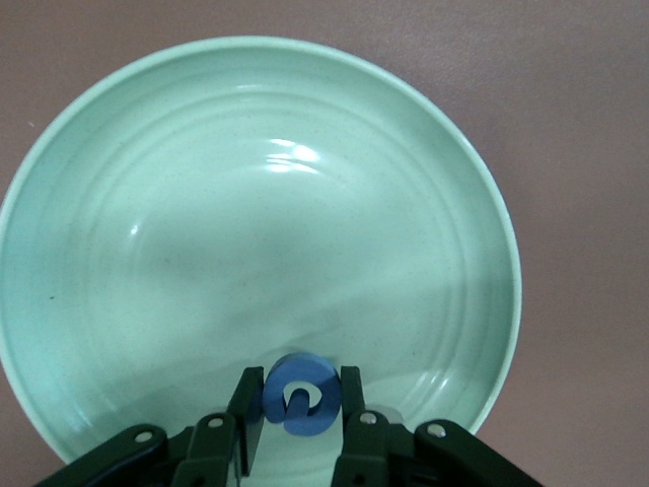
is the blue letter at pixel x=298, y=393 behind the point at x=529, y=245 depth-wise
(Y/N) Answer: N
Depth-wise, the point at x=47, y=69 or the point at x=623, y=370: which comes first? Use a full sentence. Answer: In the depth comparison of the point at x=47, y=69 and the point at x=623, y=370, the closer one is the point at x=47, y=69.
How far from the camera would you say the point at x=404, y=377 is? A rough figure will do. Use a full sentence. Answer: The point at x=404, y=377 has a depth from the camera of 18 centimeters.
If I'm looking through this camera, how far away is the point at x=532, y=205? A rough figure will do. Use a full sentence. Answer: The camera sees the point at x=532, y=205 at a depth of 17 centimeters.
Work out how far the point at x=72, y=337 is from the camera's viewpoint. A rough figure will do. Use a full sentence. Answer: In this image, the depth of the point at x=72, y=337 is roughly 16 centimeters.
